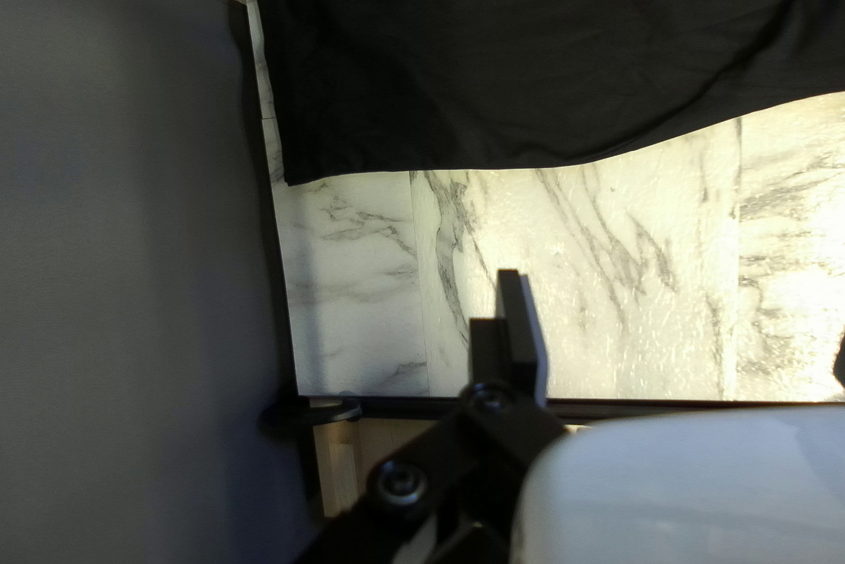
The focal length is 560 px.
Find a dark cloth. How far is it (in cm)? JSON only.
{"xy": [423, 85], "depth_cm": 54.6}
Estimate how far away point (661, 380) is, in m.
0.556
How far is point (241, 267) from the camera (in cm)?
59.5
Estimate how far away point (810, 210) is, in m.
0.494
